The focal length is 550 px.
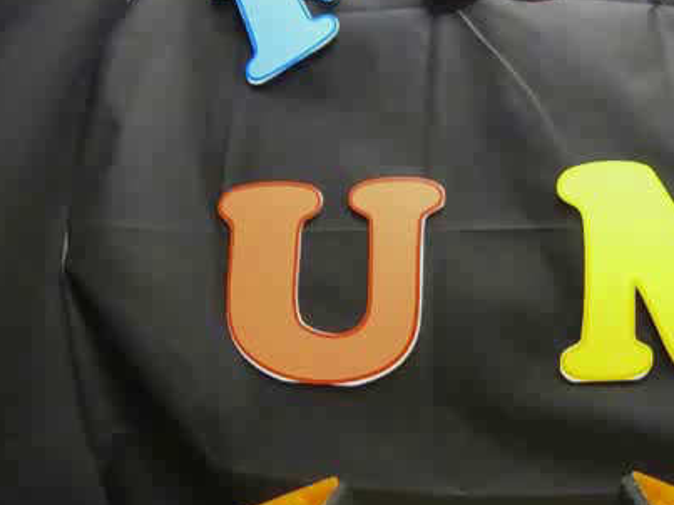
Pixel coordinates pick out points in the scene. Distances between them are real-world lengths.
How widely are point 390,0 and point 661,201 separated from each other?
517 millimetres

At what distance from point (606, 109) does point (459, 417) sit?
480 mm

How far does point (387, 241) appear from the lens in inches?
26.46

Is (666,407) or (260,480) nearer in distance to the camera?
(666,407)

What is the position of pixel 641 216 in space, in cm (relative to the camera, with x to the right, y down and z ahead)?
(35.4, -5.2, 55.4)

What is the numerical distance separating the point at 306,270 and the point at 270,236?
7.5cm

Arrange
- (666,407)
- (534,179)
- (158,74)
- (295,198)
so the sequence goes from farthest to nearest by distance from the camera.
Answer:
(158,74), (295,198), (534,179), (666,407)

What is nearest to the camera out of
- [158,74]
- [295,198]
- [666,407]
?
[666,407]

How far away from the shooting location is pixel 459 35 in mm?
684

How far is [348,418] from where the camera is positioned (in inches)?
25.80

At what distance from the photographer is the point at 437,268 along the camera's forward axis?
645 mm

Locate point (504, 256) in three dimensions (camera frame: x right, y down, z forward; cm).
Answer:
(19.9, 0.5, 61.6)

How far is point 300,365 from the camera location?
2.248 feet

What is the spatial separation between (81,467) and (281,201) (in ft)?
1.962

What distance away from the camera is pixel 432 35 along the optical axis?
70.0 cm

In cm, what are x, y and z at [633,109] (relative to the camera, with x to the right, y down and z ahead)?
(36.3, -21.4, 58.0)

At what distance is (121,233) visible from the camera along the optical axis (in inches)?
31.28

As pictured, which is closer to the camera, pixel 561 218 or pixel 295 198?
pixel 561 218

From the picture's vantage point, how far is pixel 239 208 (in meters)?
0.744

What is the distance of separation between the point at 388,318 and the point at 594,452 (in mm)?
316

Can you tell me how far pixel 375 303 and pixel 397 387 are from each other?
0.121 meters

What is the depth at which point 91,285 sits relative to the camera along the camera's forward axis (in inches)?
31.19

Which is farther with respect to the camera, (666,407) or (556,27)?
(556,27)
